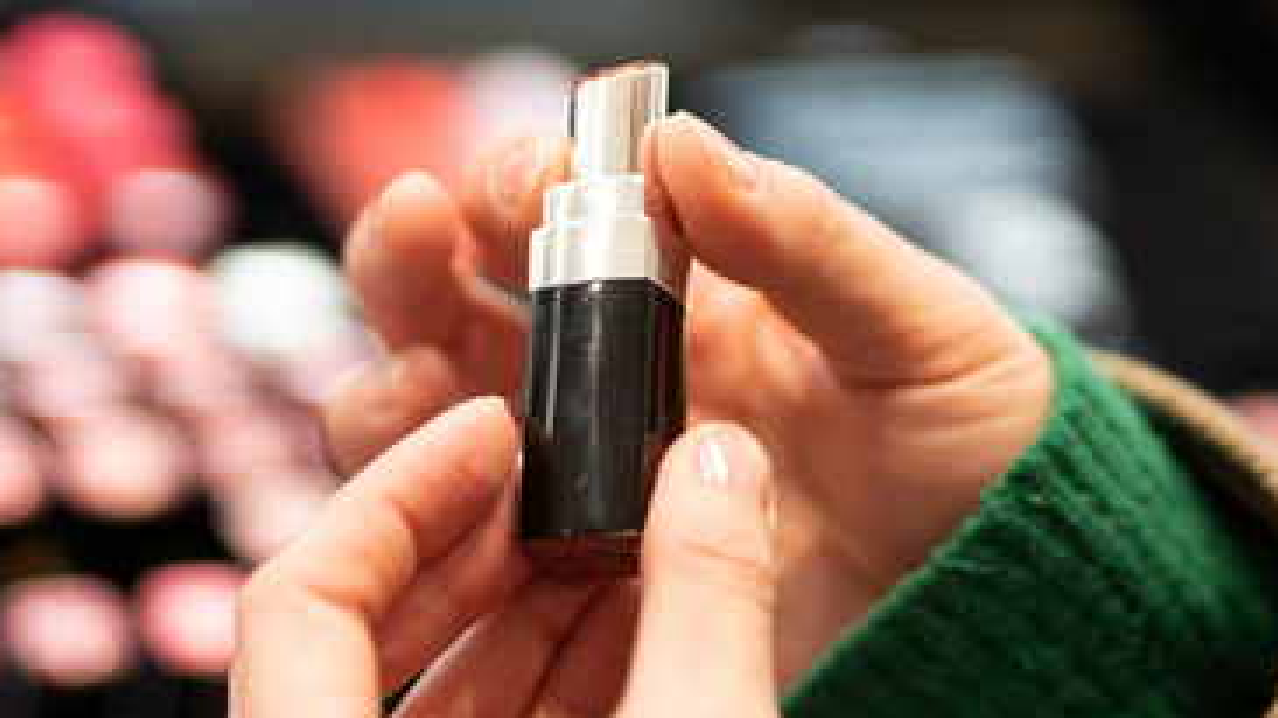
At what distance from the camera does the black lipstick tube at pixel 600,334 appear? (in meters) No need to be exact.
0.59
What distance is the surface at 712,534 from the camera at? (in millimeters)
549
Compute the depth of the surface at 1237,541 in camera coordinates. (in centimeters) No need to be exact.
71
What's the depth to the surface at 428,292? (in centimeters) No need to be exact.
67
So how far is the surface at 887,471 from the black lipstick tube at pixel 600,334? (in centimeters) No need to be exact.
12
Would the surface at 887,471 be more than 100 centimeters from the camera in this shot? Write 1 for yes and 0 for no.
0
